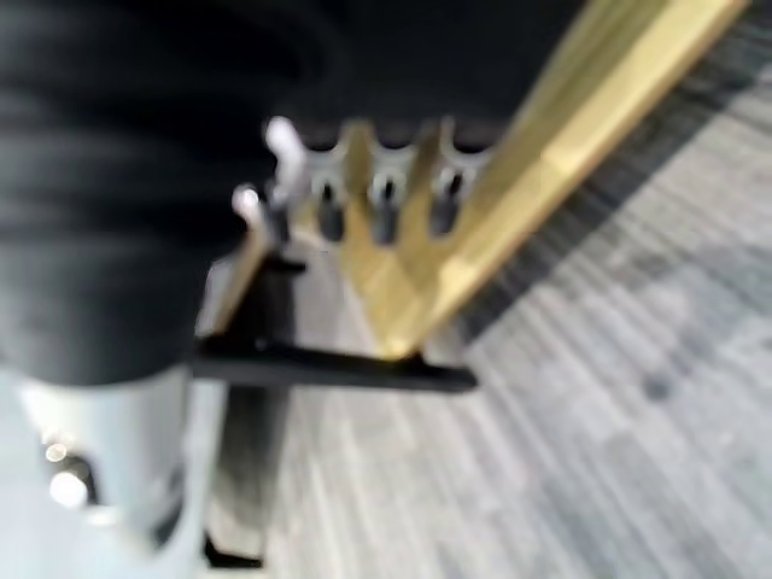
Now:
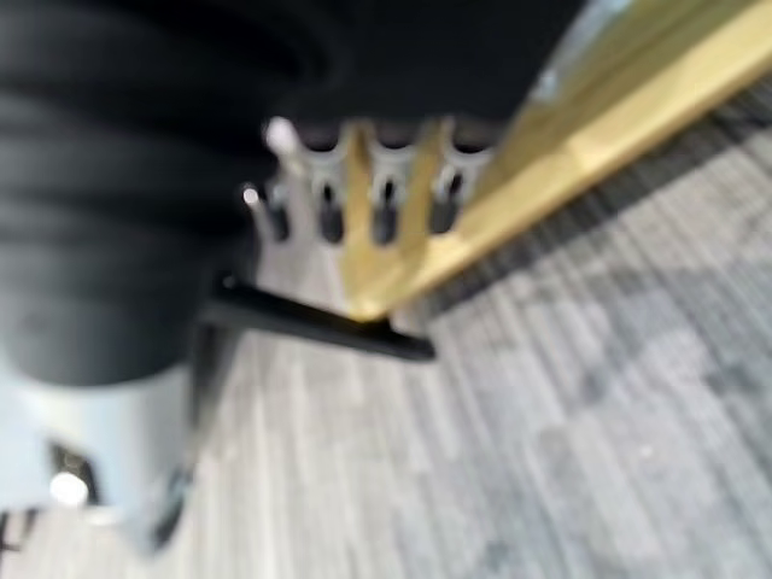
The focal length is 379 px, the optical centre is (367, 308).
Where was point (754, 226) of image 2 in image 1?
[763, 180]
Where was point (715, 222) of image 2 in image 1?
[723, 187]
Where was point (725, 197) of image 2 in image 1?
[724, 161]
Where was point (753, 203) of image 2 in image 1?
[754, 159]
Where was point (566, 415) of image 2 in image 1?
[629, 416]
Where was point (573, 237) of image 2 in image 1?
[584, 236]
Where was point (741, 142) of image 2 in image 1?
[724, 108]
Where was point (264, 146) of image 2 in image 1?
on the gripper
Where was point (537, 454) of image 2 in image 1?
[609, 465]
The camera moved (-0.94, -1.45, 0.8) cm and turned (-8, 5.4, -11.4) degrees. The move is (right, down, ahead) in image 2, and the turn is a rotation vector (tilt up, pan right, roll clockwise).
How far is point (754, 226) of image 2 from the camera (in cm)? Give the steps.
Match in image 1: (763, 180)
Lens distortion: small
Corrected for the turn = (763, 180) rotated by (8, -5.4, 11.4) degrees = (730, 209)
Parallax in x = 730 - 754 = -24 px
Pixels from centre = 730 - 367 = 363 px
Depth = (focal length * move right - pixels from centre * move ahead) / parallax = (379 * (-0.94) - 363 * 0.8) / (-24) = (-356.26 - 290.4) / (-24) = -646.66 / (-24) = 26.9 cm
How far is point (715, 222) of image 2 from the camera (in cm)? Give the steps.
Match in image 1: (723, 187)
Lens distortion: small
Corrected for the turn = (723, 187) rotated by (8, -5.4, 11.4) degrees = (694, 207)
Parallax in x = 694 - 715 = -21 px
Pixels from centre = 694 - 367 = 327 px
Depth = (focal length * move right - pixels from centre * move ahead) / parallax = (379 * (-0.94) - 327 * 0.8) / (-21) = (-356.26 - 261.6) / (-21) = -617.86 / (-21) = 29.4 cm
